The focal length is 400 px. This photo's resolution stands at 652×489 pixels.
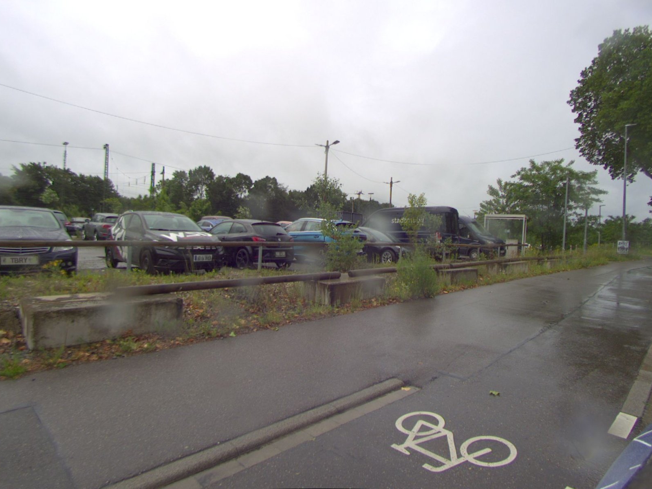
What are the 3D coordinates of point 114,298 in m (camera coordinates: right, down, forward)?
(-2.51, 0.61, 4.79)

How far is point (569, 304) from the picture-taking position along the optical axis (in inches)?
315

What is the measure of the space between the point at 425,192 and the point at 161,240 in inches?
347

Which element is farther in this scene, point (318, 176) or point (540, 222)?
point (540, 222)

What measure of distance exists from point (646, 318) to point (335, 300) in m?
5.32

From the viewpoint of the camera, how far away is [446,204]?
16734 mm

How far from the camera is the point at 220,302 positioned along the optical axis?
6213 millimetres

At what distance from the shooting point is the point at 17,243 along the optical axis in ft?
20.6

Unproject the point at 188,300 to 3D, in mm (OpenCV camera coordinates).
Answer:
(-2114, 829, 6172)

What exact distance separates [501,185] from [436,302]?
2219 centimetres

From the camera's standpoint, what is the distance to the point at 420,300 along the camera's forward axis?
26.3 feet

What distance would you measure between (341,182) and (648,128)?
4203 cm

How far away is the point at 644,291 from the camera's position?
10.3m

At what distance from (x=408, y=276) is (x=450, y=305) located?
3.54ft

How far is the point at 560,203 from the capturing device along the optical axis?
27.3 metres

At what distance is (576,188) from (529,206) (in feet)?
13.4

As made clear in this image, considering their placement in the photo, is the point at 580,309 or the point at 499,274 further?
the point at 499,274

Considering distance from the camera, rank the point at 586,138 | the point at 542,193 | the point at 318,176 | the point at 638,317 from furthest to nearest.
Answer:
the point at 586,138, the point at 542,193, the point at 318,176, the point at 638,317

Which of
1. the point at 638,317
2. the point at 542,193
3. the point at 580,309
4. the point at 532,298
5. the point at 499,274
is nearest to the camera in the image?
the point at 638,317

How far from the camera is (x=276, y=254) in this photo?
446 inches

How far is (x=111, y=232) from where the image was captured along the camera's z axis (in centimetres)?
1051

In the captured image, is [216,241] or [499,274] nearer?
[216,241]

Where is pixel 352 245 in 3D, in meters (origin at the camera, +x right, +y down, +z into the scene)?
(0.69, 0.02, 10.74)
